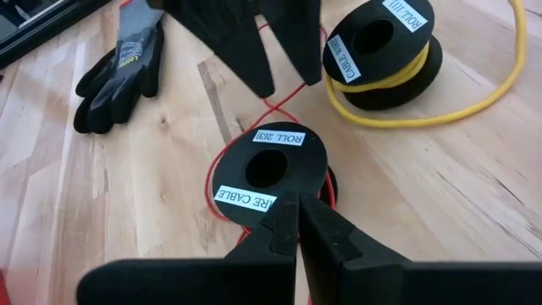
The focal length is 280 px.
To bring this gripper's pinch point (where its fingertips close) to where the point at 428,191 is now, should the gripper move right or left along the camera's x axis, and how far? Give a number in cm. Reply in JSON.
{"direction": "right", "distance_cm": 7.6}

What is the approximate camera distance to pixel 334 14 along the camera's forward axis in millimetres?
256

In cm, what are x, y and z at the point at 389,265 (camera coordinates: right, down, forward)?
(1.8, 1.7, 4.2)

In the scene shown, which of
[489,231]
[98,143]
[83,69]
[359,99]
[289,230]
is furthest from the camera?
[83,69]

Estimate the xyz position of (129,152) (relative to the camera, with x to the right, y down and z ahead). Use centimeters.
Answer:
(-13.4, -0.2, 25.8)

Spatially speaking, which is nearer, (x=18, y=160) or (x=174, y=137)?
(x=174, y=137)

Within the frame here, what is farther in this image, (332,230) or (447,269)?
(332,230)

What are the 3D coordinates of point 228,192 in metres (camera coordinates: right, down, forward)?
(-0.024, 0.021, 0.151)

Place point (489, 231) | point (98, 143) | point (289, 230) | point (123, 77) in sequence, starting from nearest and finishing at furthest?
point (289, 230)
point (489, 231)
point (98, 143)
point (123, 77)

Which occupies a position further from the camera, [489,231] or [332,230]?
[489,231]

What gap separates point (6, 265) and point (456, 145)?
0.36m

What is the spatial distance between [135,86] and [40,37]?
1.202 feet

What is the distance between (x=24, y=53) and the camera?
1.648ft

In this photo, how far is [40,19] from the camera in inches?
20.18

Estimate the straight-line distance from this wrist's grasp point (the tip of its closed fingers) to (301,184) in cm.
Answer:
2.9

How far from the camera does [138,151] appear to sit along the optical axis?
25.4cm

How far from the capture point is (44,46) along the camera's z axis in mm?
492

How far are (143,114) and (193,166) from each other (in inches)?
4.10

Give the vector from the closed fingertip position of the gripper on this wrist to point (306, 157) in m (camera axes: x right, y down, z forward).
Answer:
(0.008, -0.017, 0.037)

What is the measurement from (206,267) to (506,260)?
0.510 feet

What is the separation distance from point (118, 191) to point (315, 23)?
20.7cm

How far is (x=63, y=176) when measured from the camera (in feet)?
0.90

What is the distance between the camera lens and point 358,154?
17.7 centimetres

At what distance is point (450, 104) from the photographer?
0.565 feet

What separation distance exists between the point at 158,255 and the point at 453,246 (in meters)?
0.18

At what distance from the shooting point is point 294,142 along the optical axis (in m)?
0.15

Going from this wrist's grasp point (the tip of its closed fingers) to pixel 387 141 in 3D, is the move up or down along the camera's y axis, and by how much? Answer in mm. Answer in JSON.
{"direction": "up", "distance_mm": 27}
